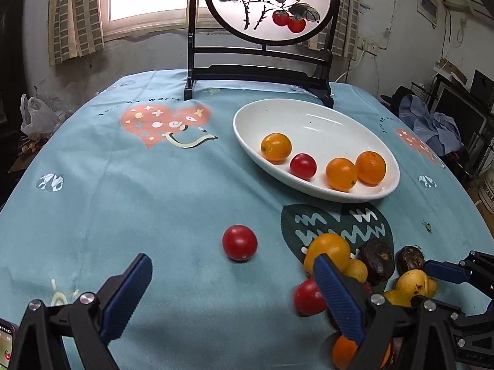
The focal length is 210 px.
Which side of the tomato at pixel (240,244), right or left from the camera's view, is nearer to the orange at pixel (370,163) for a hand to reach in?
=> right
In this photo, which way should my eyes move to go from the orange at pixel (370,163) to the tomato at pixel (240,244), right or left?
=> left
